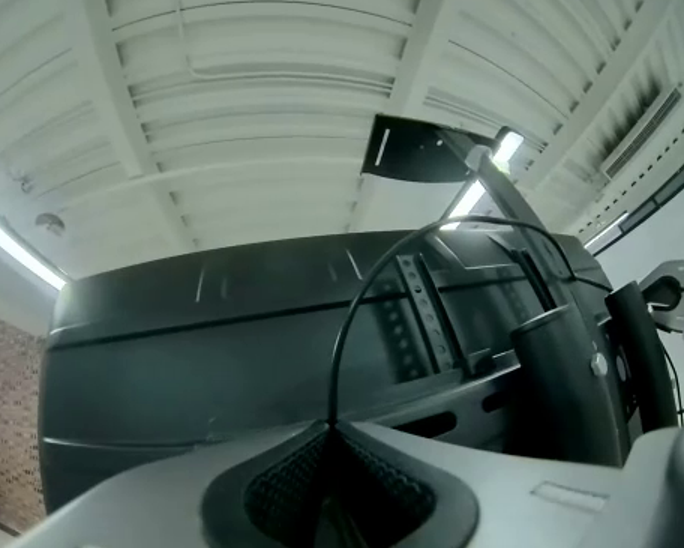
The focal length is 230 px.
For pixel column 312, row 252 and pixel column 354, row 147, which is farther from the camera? Pixel column 354, row 147
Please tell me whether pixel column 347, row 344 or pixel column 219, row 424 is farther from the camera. Pixel column 347, row 344
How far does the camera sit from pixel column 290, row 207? Approx. 1.814 meters
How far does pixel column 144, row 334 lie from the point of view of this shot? Approx. 0.184 meters
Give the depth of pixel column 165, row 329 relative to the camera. Approx. 0.192 meters
